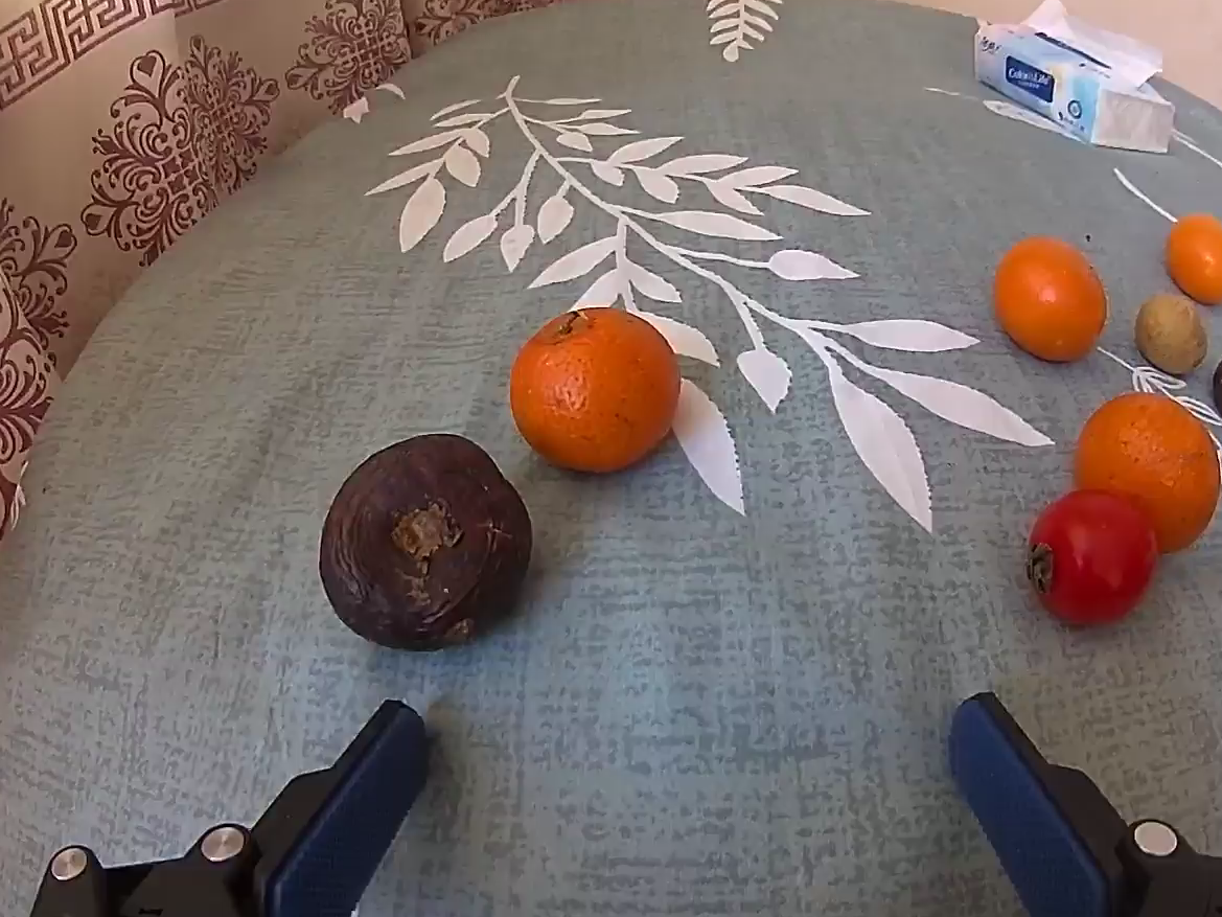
> After a horizontal flip of this frame, like a selfie preview, where would the dark wrinkled fruit @ <423, 560> appear: left or right?
right
> Swinging the camera right or left: which one points it more at the dark wrinkled fruit @ <423, 560>?
left
